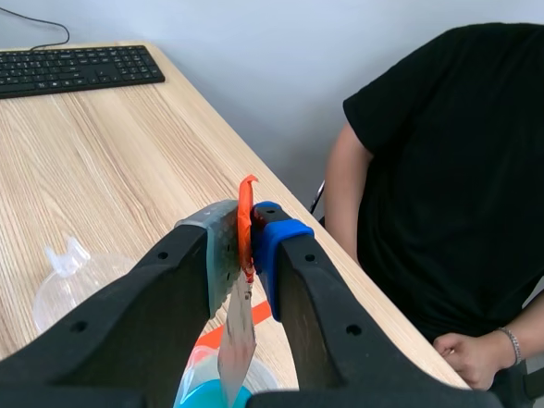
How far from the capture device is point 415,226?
2.067ft

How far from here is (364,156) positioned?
2.342 feet

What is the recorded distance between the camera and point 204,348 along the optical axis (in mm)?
395

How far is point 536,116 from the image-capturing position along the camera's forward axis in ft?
1.644

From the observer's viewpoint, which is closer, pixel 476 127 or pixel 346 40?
pixel 476 127

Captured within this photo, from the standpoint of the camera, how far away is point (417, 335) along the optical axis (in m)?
0.470

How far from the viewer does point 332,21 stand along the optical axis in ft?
2.403

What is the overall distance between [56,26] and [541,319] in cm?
111.9

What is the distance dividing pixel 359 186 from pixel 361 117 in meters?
0.133

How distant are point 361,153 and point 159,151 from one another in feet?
1.237

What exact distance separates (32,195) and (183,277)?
0.482m

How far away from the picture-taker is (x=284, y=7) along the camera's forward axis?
0.724m

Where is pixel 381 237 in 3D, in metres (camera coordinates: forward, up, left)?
(0.676, -0.063, -0.206)

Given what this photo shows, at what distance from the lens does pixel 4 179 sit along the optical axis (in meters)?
0.480

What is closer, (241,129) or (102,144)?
(102,144)

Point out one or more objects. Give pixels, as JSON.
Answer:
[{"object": "orange-red hook", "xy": [245, 204]}]

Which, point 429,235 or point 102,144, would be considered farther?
point 429,235

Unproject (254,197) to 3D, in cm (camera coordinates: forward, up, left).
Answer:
(56.5, 1.0, 2.6)
